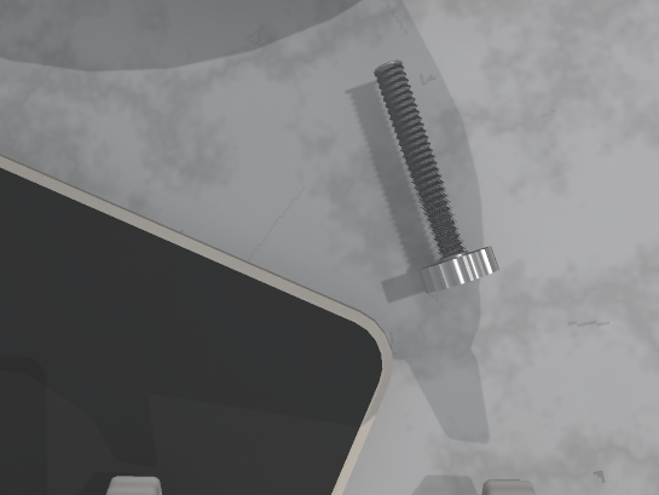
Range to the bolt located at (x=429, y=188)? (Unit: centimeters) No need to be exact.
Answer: 12 centimeters from the camera.
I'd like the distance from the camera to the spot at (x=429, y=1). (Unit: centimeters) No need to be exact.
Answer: 13 centimeters or so.
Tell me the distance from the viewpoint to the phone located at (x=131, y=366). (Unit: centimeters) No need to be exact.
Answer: About 12 centimeters from the camera.
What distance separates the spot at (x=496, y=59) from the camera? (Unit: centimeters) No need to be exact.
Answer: The spot at (x=496, y=59) sits about 13 centimeters away.
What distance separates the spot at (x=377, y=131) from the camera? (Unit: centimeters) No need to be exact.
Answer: Somewhere near 13 centimeters.
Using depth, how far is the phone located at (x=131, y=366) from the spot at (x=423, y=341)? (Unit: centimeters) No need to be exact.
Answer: Roughly 6 centimeters.
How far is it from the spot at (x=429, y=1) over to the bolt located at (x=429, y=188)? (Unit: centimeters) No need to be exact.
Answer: Somewhere around 4 centimeters.
